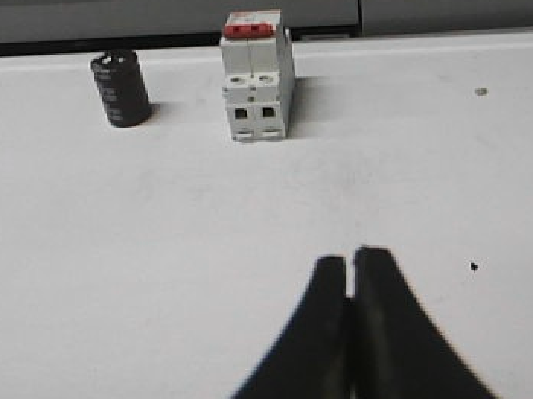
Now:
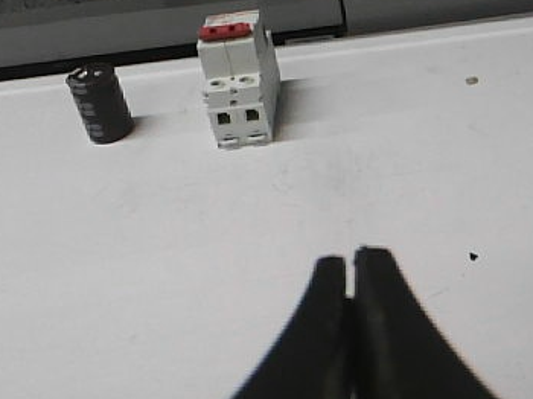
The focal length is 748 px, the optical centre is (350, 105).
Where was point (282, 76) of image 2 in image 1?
[297, 73]
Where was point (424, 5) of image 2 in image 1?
[439, 12]
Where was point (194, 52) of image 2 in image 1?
[213, 42]
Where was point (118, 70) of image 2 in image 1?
[139, 56]
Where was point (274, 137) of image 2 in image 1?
[288, 134]
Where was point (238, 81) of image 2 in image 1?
[257, 79]
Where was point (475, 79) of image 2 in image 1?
[485, 91]
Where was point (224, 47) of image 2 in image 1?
[247, 46]
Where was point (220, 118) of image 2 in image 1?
[237, 112]
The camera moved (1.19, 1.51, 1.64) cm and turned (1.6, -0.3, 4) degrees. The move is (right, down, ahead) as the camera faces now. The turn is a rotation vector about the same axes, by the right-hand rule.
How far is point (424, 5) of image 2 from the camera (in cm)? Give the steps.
Same point in image 1: (439, 12)
Lens distortion: small
Corrected for the turn = (439, 12) rotated by (-1.6, 0.3, -4) degrees = (437, 27)
Disparity in y = 27 − 5 = 22 px
Pixels from centre = 27 − 105 = -78 px
Depth = (focal length × move down − pixels from centre × move ahead) / disparity = (748 × 1.51 − (-78) × 1.64) / 22 = (1129.48 − (-127.92)) / 22 = 1257.4 / 22 = 57.2 cm
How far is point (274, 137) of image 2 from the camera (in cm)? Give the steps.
Same point in image 1: (288, 134)
Lens distortion: small
Corrected for the turn = (288, 134) rotated by (-1.6, 0.3, -4) degrees = (295, 159)
Disparity in y = 159 − 137 = 22 px
Pixels from centre = 159 − 105 = 54 px
Depth = (focal length × move down − pixels from centre × move ahead) / disparity = (748 × 1.51 − 54 × 1.64) / 22 = (1129.48 − 88.56) / 22 = 1040.92 / 22 = 47.3 cm
